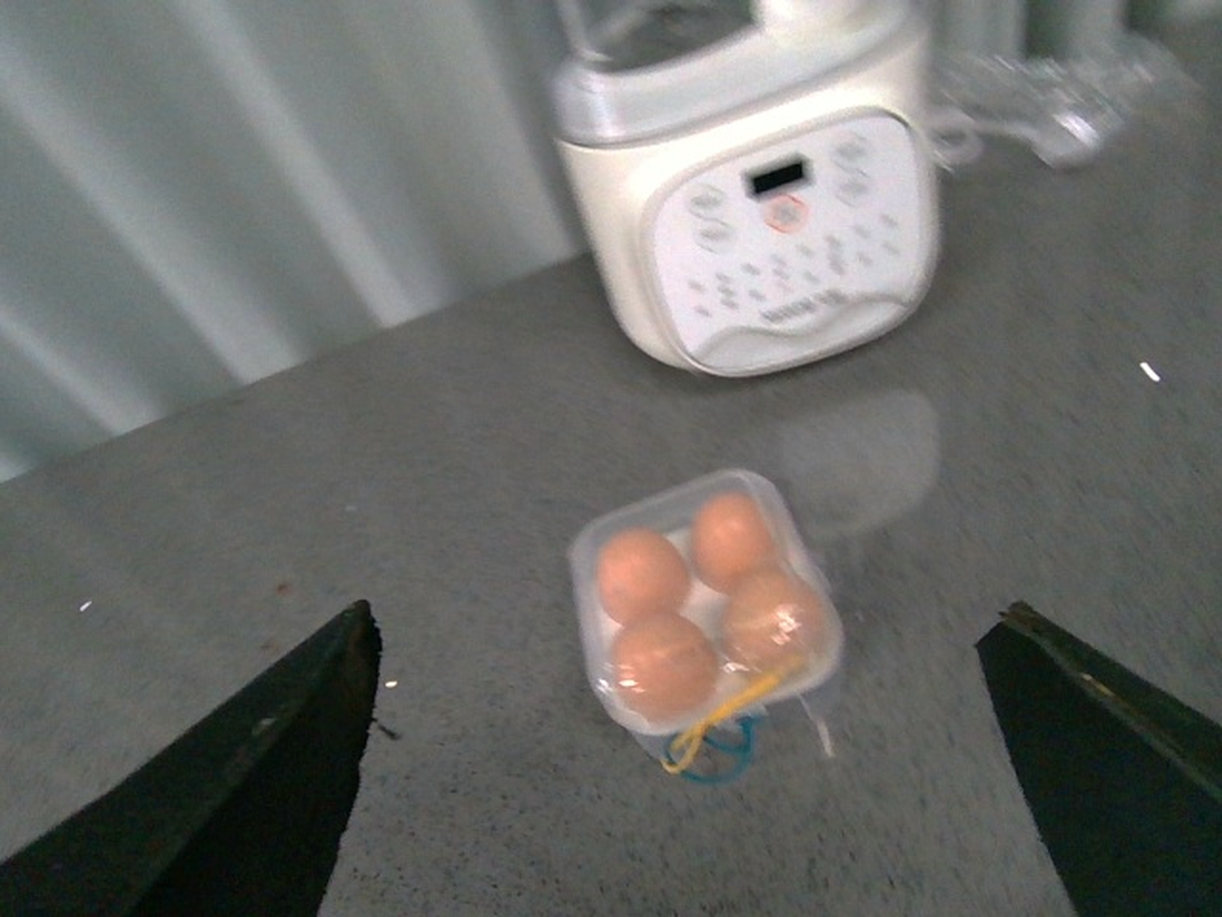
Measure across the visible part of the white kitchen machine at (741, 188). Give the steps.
Real size ~ 19.1 cm
Edge pixels: (573, 188), (934, 188)
Apparent size = 934 - 573 = 361 px
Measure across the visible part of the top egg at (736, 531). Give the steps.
Real size ~ 3.6 cm
Edge pixels: (694, 563), (762, 513)
Apparent size = sqrt((762 - 694)**2 + (563 - 513)**2) = 84 px
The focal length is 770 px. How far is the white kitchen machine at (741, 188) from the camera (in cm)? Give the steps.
Distance = focal length * real size / apparent size = 770 * 19.1 / 361 = 40.7 cm
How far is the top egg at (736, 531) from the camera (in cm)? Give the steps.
Distance = focal length * real size / apparent size = 770 * 3.6 / 84 = 33.0 cm
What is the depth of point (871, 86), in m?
0.36
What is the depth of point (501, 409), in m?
0.55
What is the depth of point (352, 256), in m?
0.66
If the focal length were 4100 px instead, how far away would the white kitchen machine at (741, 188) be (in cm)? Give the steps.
Distance = focal length * real size / apparent size = 4100 * 19.1 / 361 = 216.9 cm
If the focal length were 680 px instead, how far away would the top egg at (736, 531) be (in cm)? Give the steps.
Distance = focal length * real size / apparent size = 680 * 3.6 / 84 = 29.1 cm
